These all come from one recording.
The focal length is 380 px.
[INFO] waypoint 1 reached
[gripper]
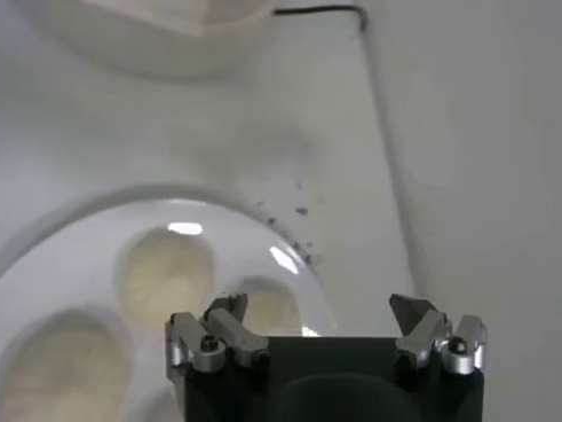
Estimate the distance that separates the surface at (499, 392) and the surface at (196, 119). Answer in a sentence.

I get 0.437 m.

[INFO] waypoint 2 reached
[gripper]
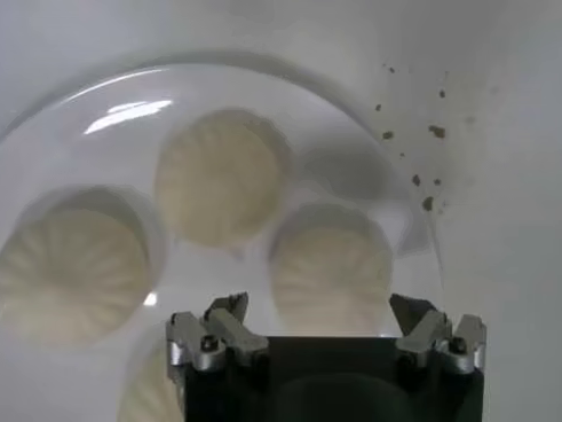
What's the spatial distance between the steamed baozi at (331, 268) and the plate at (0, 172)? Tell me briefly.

Looks like 0.213 m.

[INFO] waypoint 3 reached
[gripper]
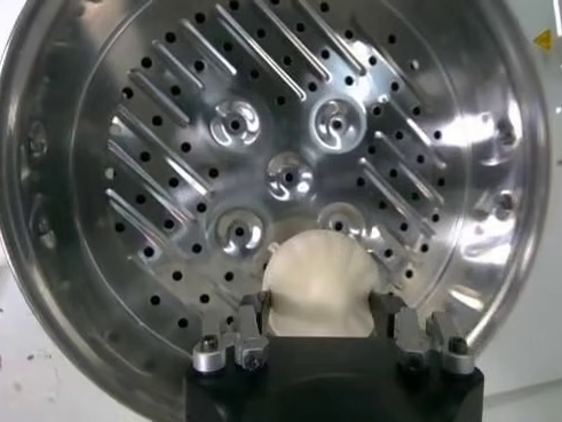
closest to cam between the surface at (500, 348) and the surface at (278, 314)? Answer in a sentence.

It's the surface at (278, 314).

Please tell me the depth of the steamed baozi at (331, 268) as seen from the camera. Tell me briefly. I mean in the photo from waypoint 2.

About 0.268 m.

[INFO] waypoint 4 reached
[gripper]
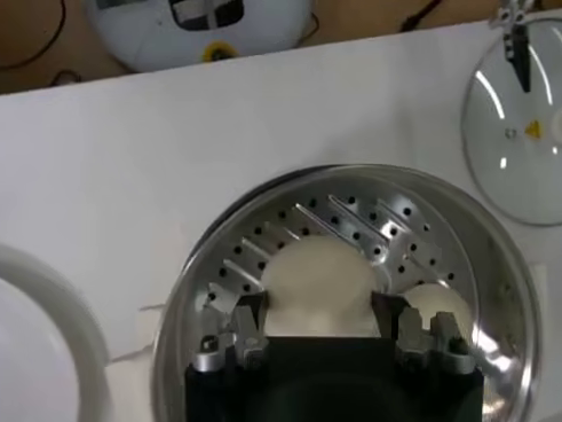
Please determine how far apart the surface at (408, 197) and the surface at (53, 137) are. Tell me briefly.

Straight line: 0.390 m.

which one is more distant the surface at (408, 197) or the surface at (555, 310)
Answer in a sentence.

My answer is the surface at (555, 310).

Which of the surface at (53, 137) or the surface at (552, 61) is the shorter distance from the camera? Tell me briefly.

Closer: the surface at (53, 137)

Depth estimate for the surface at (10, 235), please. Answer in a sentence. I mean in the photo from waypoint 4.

I'd say 0.435 m.

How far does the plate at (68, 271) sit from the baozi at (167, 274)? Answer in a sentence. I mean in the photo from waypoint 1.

I'd say 0.078 m.

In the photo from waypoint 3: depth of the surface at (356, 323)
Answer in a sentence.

It's roughly 0.228 m from the lens.

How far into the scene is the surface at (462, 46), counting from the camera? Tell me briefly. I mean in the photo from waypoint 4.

About 0.499 m from the camera.

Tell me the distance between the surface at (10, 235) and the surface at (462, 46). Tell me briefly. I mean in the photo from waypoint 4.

Best guess: 0.611 m.

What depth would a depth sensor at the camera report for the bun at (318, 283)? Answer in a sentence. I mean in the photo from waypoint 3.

Its depth is about 0.229 m.

